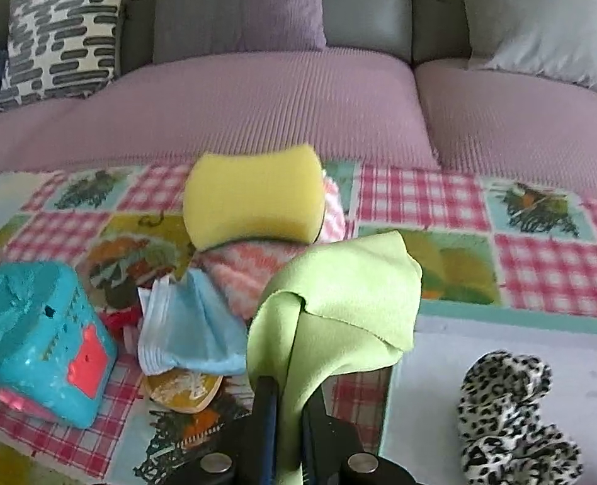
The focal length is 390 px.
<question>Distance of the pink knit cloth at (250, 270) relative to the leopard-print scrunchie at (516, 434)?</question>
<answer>19.9 cm.</answer>
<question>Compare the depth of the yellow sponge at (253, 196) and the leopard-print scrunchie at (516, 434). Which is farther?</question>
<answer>The yellow sponge.</answer>
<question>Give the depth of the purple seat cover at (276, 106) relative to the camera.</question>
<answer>55.1 cm.</answer>
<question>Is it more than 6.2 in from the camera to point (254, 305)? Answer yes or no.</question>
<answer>Yes.</answer>
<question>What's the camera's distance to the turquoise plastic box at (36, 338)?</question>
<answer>15.9 cm.</answer>
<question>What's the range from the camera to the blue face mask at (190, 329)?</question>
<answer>22.2 cm.</answer>
